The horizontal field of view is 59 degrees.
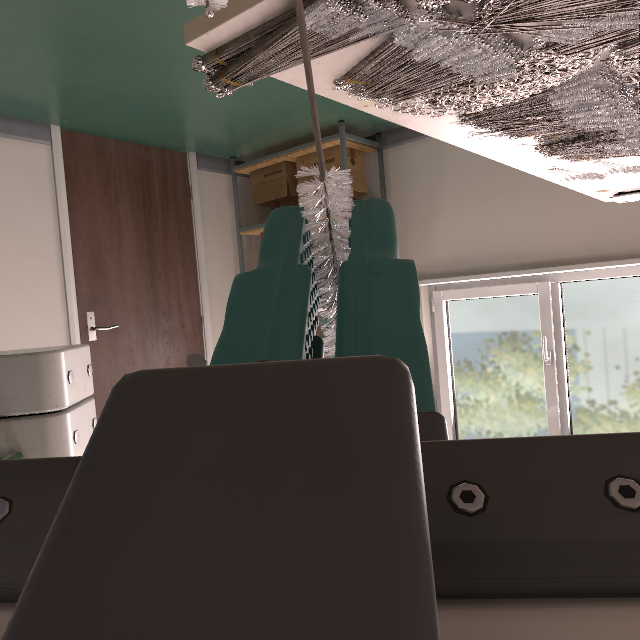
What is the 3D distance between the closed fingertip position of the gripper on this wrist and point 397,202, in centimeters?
331.1

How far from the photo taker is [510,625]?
56 mm

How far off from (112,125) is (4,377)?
7.922 ft

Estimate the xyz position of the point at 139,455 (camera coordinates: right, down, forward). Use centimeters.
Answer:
(-1.6, 1.2, 5.1)

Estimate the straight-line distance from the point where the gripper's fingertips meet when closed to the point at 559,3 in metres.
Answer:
0.484

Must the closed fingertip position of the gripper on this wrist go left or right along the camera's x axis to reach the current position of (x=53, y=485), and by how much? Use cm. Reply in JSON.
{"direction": "left", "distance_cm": 4.0}

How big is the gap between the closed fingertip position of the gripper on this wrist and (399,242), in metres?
3.284

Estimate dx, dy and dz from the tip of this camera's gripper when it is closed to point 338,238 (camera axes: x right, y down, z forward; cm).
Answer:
(0.1, 0.0, -1.4)

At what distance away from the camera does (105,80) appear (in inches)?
91.74

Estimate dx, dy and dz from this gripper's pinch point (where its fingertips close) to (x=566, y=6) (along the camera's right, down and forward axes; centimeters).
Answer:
(22.5, -27.1, 37.0)

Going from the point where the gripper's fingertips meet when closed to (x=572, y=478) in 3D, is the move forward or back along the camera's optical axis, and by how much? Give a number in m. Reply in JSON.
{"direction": "back", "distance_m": 0.090}

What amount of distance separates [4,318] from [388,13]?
2578mm

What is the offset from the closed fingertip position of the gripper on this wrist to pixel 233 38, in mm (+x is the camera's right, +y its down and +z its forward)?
(-89, -257, 402)

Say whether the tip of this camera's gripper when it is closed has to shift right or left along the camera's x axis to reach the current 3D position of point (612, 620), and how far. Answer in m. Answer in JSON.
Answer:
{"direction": "right", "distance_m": 0.024}

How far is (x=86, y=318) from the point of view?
2.897 metres

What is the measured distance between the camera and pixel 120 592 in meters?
0.041

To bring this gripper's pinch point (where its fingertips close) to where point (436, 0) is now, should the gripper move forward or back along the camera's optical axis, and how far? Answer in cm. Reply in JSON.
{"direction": "forward", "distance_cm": 33.4}

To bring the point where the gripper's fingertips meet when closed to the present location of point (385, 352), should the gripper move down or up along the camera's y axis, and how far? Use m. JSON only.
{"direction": "down", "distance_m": 0.026}

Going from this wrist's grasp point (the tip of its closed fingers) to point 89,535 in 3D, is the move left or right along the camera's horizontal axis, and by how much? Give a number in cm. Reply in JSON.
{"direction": "left", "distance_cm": 2.2}

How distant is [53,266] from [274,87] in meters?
1.370
